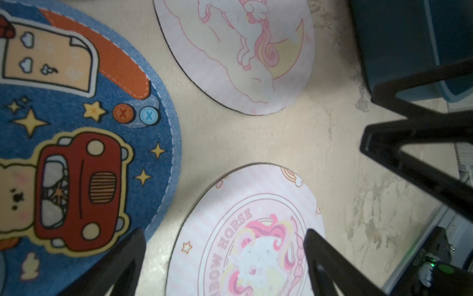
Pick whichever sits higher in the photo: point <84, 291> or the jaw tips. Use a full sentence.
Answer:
In the photo, the jaw tips appear higher than point <84, 291>.
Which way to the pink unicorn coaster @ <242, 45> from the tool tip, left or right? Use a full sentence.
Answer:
In this image, the pink unicorn coaster @ <242, 45> sits on the gripper's right.
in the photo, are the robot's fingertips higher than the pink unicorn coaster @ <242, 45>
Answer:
No.
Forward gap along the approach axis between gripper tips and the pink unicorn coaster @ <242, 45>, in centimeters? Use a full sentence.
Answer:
In the gripper's forward direction, the gap from the tips to the pink unicorn coaster @ <242, 45> measures 12.1 cm.
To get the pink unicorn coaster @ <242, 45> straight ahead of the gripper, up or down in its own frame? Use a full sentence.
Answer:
For pointing at the pink unicorn coaster @ <242, 45>, the required vertical shift in the gripper's own frame is up.
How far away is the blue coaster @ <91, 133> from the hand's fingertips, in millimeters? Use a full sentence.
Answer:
Measured from the fingertips, the blue coaster @ <91, 133> is 109 mm away.
